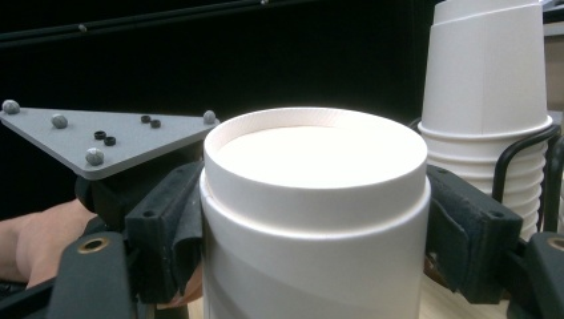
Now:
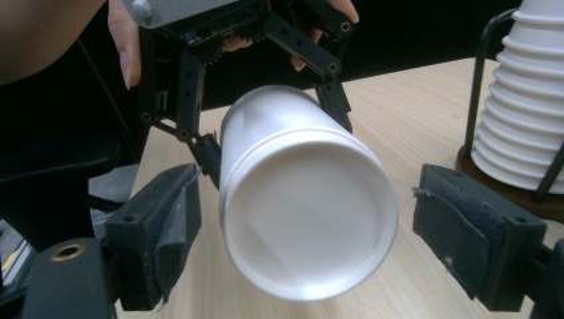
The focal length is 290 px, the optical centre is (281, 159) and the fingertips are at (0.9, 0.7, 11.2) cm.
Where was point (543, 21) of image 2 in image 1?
[450, 137]
